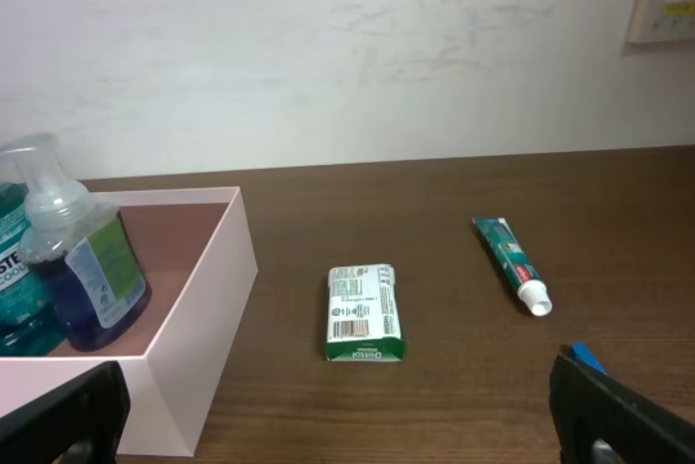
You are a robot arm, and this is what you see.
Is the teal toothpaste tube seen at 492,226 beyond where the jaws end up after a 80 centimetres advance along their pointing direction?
no
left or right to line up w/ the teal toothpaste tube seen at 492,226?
Right, that's it.
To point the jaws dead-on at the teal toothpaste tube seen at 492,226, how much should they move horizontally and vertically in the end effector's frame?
It's 16.4 centimetres right and 9.9 centimetres down in the gripper's frame.
